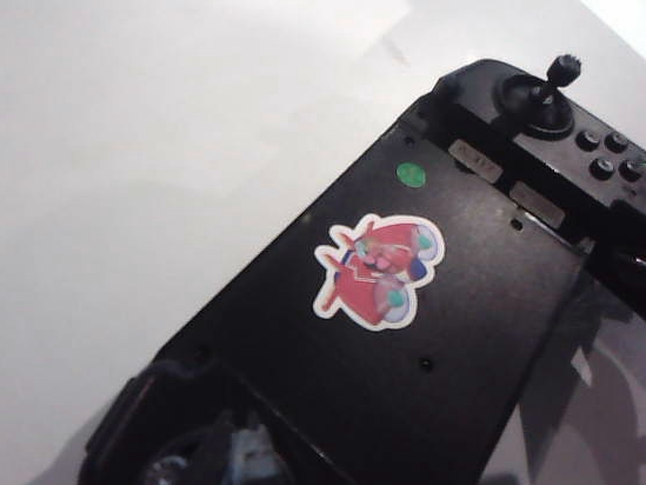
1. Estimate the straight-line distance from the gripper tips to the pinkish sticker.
approx. 8.7 cm
